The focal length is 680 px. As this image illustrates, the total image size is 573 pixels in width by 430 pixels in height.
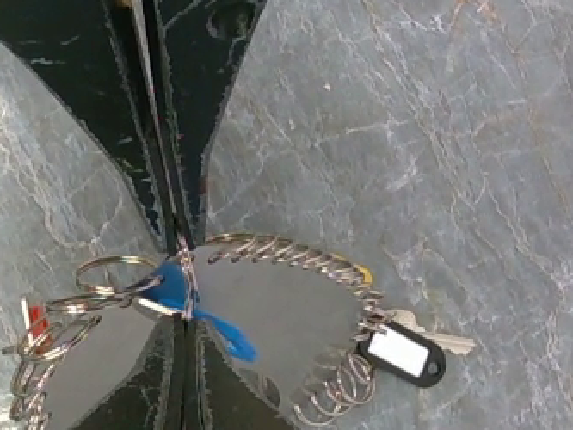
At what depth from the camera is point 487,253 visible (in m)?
0.342

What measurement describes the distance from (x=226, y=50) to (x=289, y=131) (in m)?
0.205

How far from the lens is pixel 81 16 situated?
0.092 meters

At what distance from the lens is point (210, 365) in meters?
0.117

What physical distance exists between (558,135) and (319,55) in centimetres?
13.3

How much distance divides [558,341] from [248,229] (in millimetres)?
168

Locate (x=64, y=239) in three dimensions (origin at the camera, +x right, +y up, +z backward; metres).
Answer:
(-0.093, -0.010, -0.273)

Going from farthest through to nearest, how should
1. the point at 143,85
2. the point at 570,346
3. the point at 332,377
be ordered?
the point at 570,346 → the point at 332,377 → the point at 143,85

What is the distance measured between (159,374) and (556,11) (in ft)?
1.090

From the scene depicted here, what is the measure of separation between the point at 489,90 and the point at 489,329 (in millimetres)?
118

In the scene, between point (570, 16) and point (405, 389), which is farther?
point (570, 16)

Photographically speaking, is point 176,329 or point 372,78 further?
point 372,78

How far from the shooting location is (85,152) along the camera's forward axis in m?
0.280

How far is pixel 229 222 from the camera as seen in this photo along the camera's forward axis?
299 mm

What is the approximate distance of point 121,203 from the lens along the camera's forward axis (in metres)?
0.283

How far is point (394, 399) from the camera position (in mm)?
317

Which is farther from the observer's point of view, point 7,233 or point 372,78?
point 372,78

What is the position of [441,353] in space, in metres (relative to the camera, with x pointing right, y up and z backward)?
(0.071, -0.065, -0.325)

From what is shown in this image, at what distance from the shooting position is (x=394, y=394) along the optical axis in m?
0.317

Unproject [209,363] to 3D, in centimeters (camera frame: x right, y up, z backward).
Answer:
(-1.4, -2.7, -11.8)

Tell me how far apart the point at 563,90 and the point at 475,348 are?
14.1 cm

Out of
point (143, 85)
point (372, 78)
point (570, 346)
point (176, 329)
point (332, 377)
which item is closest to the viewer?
point (143, 85)

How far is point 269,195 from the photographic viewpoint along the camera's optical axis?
12.08 inches
